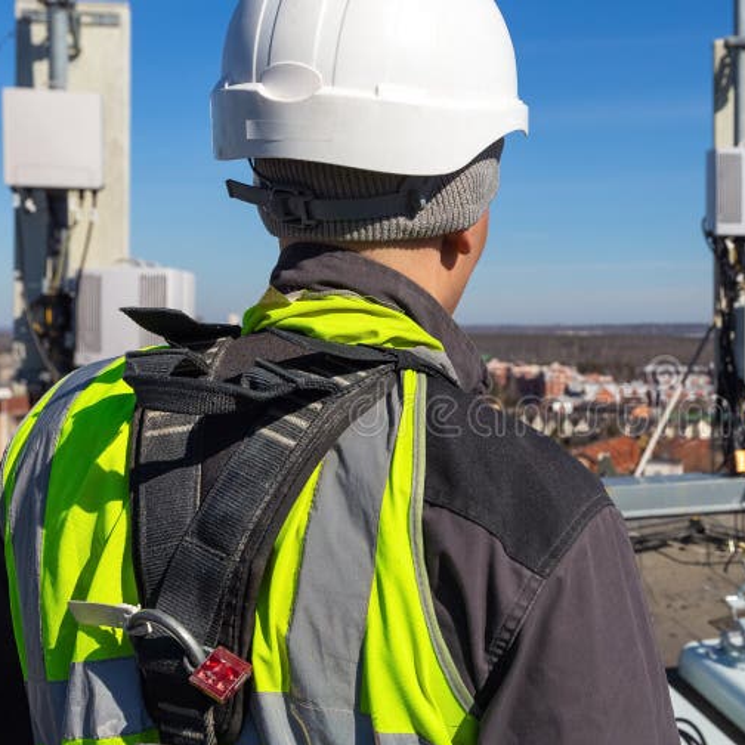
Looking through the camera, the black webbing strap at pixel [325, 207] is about 125.6 centimeters away.
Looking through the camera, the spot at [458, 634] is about 108.9 centimeters away.
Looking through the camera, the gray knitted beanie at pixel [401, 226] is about 126.1 centimeters away.
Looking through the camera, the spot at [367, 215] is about 125.5 centimeters away.
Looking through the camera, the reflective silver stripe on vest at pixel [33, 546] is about 121.1 centimeters away.
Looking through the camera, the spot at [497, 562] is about 107.7 centimeters away.
